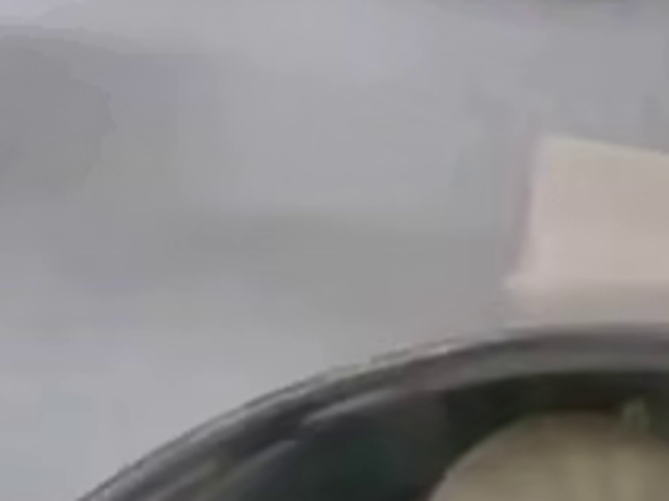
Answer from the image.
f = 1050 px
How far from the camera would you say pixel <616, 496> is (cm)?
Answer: 22.8 cm
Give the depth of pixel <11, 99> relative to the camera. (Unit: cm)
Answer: 40.9 cm
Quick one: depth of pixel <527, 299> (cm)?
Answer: 18.0 cm
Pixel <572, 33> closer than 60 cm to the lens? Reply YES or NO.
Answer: YES
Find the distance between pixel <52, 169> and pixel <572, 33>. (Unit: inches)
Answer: 7.5 in
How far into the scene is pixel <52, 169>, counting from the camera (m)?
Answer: 0.404 m
